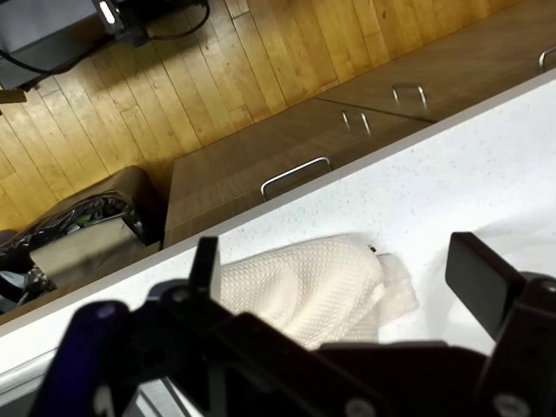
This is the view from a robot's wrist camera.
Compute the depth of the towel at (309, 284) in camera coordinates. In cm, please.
~48.7 centimetres.
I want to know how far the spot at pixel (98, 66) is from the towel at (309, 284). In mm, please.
~923 millimetres.
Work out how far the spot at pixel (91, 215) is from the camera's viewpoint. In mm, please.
~795 millimetres.
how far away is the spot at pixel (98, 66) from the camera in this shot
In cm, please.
~110.0 centimetres.
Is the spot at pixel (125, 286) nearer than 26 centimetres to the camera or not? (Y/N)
N.
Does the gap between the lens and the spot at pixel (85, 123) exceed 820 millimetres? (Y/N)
Y.
